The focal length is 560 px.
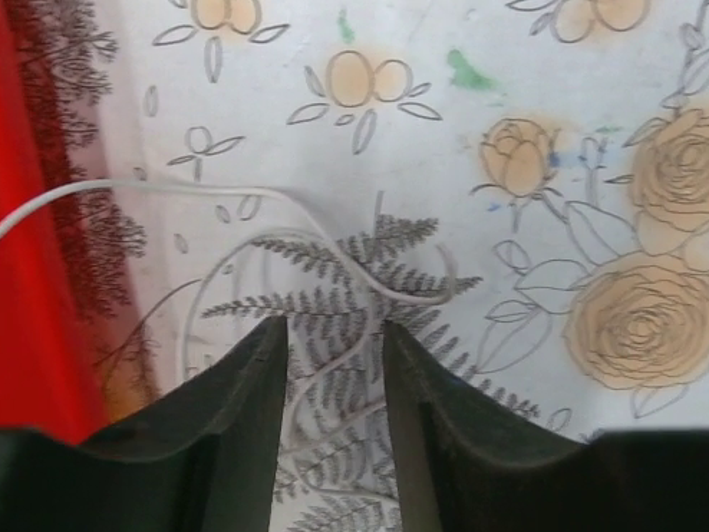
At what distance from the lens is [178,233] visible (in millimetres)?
153

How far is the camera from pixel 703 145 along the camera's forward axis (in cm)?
13.0

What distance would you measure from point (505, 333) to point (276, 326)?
0.205 feet

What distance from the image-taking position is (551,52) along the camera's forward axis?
12.6cm

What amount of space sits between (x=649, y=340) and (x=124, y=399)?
15.5 centimetres

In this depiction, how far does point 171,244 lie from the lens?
0.508ft

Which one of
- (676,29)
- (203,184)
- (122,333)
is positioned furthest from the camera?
(122,333)

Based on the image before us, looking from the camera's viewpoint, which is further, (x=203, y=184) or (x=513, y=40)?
(x=203, y=184)

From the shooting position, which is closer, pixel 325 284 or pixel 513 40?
pixel 513 40

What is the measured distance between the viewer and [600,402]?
0.517 ft

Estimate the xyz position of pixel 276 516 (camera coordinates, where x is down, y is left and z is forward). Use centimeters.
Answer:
(3.5, 1.1, 7.7)

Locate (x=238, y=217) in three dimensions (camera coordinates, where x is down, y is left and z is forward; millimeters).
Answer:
(-13, 31, 150)

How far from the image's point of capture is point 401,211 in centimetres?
14.4

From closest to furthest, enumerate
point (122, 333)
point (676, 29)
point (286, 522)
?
point (286, 522)
point (676, 29)
point (122, 333)

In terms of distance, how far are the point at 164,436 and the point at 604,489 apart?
0.186 ft

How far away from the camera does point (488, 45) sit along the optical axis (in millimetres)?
127

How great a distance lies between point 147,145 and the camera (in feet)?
0.475

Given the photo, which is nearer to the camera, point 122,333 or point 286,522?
point 286,522

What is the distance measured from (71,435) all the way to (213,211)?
0.067 meters

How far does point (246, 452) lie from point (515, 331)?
0.105m

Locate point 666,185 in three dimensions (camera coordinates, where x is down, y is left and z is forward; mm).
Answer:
(-19, -74, 134)

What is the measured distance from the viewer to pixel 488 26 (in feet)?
0.413

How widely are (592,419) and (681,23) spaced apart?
103mm
